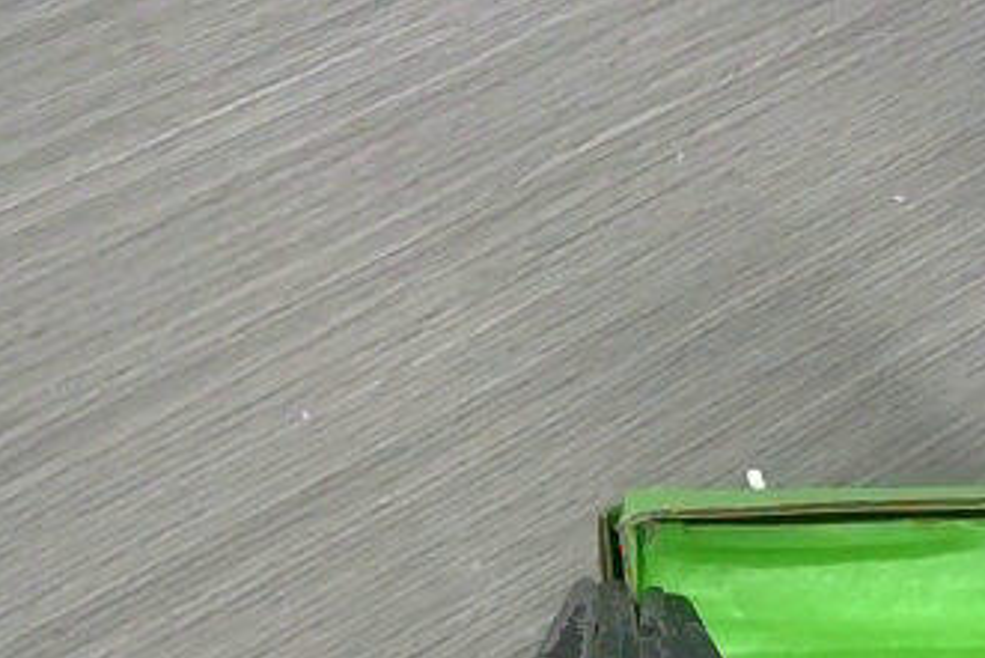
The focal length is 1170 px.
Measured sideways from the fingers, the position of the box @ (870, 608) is 3.1 cm right.
